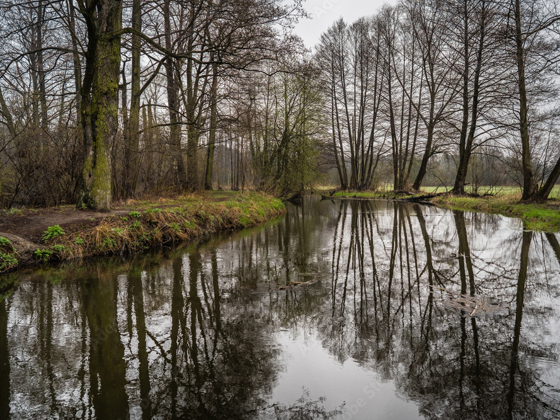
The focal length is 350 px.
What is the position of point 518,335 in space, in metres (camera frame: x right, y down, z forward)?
(2.08, 1.09, 3.04)

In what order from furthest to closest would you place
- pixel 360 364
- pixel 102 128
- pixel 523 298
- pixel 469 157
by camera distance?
pixel 469 157 → pixel 102 128 → pixel 523 298 → pixel 360 364

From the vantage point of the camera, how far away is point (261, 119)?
58.8 feet

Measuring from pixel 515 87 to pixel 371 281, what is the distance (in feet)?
43.9

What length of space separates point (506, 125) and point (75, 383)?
17.2 metres

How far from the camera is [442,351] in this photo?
281 centimetres

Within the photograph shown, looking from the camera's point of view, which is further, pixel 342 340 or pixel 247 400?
pixel 342 340

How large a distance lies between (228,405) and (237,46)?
7.24 metres

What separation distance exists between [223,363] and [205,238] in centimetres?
642

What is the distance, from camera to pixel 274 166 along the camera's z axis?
18.7m

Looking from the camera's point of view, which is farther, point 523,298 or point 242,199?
point 242,199

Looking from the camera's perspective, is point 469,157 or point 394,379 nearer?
point 394,379

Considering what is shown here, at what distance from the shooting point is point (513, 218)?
1184 centimetres

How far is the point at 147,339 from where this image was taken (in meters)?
3.13

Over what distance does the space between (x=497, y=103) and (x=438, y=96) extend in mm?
6261

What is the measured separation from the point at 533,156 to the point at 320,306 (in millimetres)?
14504

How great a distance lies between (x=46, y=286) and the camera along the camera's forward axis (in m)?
4.78

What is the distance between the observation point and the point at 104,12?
791cm

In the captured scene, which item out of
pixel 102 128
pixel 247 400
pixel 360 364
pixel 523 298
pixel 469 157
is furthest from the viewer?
pixel 469 157

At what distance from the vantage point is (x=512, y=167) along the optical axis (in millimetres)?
13886

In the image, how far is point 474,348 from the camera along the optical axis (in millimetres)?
2823

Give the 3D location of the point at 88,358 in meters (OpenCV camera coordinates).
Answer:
(-1.51, 1.17, 2.80)

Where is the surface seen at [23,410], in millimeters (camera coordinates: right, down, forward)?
(-1568, 1228, 2180)
